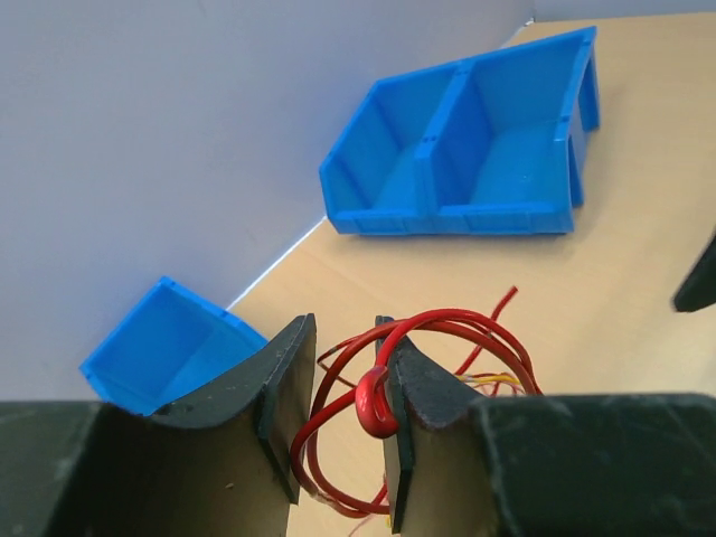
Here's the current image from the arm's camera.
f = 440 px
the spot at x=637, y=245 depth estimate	0.423 metres.
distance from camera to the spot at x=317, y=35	0.591 metres.
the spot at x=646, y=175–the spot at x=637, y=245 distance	0.101 metres.
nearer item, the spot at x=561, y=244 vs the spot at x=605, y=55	The spot at x=561, y=244.
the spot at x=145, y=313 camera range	0.565 metres.
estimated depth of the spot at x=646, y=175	0.471 metres.
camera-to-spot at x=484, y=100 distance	0.594 metres.
